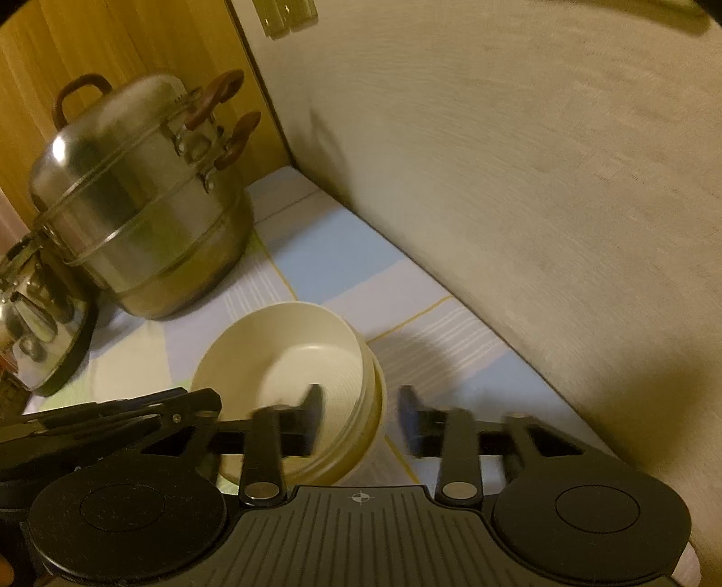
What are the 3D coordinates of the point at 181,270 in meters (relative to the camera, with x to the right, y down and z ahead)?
(-0.206, -0.048, 0.357)

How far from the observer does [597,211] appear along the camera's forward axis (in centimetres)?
12.5

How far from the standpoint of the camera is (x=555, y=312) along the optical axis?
194 mm

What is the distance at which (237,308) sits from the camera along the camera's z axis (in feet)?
1.240

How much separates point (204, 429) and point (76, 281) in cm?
60.5

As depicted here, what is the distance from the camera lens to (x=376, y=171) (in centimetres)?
32.7

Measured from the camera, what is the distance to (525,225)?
18.0 cm

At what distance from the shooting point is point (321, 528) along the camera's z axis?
0.048 meters

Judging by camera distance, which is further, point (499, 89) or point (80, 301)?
point (80, 301)

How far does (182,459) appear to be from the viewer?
63 millimetres

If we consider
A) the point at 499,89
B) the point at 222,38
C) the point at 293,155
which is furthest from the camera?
the point at 293,155

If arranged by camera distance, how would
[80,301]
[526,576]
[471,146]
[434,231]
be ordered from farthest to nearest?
[80,301] → [434,231] → [471,146] → [526,576]

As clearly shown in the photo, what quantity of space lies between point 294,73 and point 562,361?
16.99 inches

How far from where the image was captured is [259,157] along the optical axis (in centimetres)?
56.9

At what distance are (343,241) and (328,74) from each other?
0.643 ft

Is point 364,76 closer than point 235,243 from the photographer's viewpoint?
Yes

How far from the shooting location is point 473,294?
28.7 centimetres

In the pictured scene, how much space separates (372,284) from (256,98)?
426mm

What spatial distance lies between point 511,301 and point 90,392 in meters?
0.533

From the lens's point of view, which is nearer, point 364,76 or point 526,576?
point 526,576

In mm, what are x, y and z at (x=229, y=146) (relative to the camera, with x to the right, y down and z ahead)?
(-136, -174, 311)

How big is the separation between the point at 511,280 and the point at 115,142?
385 millimetres

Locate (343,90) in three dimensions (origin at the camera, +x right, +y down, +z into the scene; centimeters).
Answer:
(-1.5, -21.4, 27.9)
